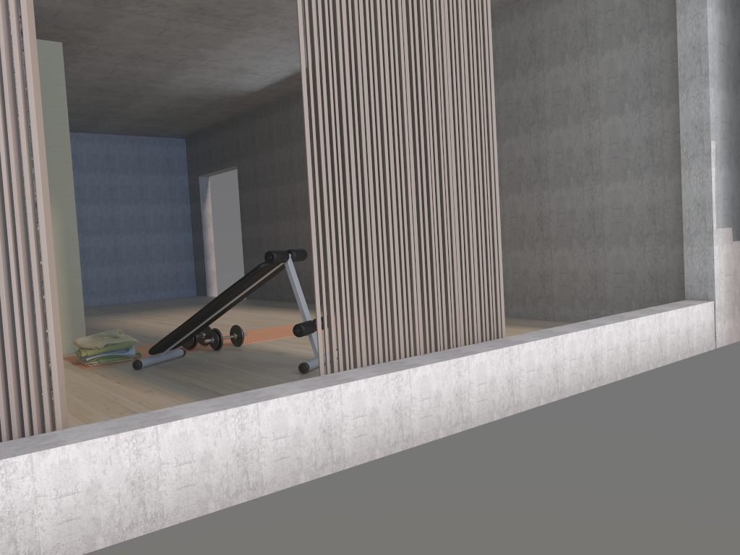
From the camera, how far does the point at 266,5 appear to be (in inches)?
208

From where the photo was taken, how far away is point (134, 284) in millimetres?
10733

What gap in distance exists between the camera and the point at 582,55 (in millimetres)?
5083

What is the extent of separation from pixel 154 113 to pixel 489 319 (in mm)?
7470

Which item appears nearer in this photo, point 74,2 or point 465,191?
point 465,191

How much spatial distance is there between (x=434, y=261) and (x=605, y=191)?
2719 mm

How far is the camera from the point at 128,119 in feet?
30.9

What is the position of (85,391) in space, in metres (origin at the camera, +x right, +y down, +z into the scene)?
(-1.64, 0.66, 3.70)

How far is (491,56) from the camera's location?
10.2 ft

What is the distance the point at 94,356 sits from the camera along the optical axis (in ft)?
14.9

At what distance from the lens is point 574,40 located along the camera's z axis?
512 centimetres

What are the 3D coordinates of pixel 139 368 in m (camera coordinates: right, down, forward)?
(-1.54, 0.61, 4.28)

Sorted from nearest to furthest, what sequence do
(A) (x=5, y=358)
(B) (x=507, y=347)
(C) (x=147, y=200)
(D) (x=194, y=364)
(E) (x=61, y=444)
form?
1. (E) (x=61, y=444)
2. (A) (x=5, y=358)
3. (B) (x=507, y=347)
4. (D) (x=194, y=364)
5. (C) (x=147, y=200)

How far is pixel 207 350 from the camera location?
16.4 feet

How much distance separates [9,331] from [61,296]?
365cm

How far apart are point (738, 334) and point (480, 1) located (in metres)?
2.90

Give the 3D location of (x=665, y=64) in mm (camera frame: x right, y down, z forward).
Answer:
(2109, -1517, 4567)

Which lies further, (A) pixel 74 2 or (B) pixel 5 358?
(A) pixel 74 2

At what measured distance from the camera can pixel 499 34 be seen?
5.70 meters

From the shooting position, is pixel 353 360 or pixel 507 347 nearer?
pixel 353 360

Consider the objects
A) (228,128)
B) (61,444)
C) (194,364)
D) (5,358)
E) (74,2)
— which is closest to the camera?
(61,444)

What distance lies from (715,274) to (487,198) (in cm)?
197

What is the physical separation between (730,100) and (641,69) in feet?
2.33
